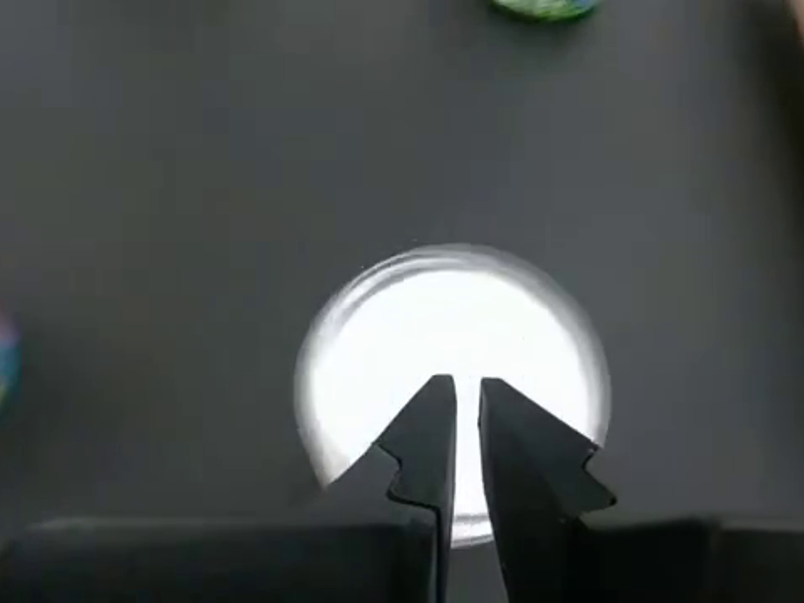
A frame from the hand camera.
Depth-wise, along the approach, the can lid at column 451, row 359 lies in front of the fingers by 0.046 m.
